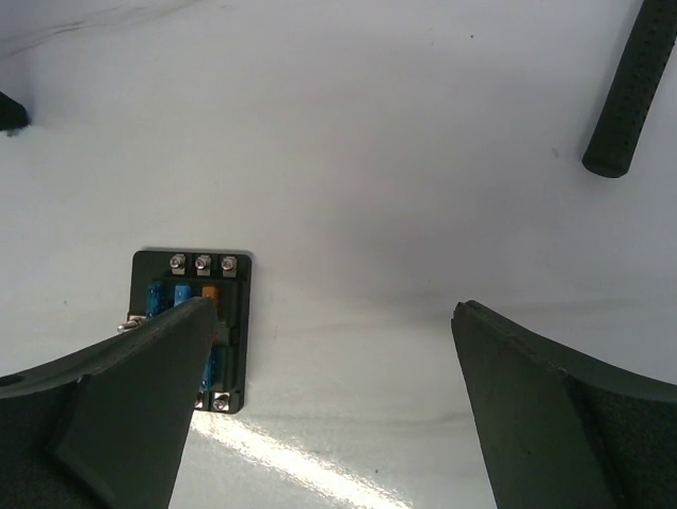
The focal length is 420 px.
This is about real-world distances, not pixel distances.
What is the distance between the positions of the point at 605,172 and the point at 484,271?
0.236 ft

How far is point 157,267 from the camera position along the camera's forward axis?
0.778ft

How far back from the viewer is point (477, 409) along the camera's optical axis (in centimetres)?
12.5

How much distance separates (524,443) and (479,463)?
128 millimetres

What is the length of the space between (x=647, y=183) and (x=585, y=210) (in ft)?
0.102

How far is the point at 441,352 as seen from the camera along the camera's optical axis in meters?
0.210

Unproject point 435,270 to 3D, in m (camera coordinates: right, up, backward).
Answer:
(0.050, -0.008, -0.213)

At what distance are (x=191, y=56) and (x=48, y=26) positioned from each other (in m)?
0.104

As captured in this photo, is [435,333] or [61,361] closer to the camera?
[61,361]

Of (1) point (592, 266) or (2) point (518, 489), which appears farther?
(1) point (592, 266)

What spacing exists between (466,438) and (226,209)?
175 millimetres

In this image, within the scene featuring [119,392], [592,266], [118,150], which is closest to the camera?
[119,392]

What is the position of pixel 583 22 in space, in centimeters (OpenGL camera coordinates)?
(12.3, 11.6, -20.8)

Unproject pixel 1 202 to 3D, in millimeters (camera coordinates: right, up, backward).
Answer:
(-214, 33, -266)

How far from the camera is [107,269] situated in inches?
9.77

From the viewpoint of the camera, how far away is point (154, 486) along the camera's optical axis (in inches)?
3.99

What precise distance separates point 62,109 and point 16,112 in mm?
25

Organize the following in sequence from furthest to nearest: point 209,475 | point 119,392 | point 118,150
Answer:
point 118,150
point 209,475
point 119,392

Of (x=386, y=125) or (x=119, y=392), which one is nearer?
(x=119, y=392)

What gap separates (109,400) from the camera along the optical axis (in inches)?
3.22

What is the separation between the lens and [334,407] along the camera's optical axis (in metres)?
0.218

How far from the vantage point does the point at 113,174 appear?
0.251 meters

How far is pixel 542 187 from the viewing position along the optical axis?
0.207 metres
